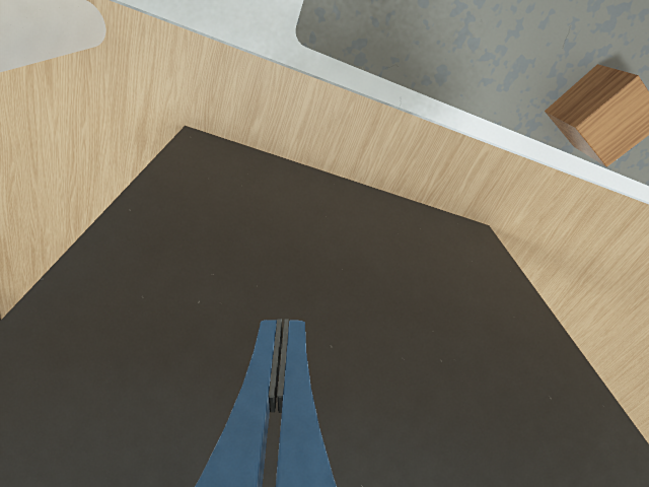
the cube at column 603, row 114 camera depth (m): 0.256
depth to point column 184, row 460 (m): 0.335
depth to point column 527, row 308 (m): 0.767
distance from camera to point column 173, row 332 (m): 0.437
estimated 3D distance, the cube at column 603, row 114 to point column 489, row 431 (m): 0.386
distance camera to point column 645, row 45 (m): 0.274
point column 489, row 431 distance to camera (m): 0.478
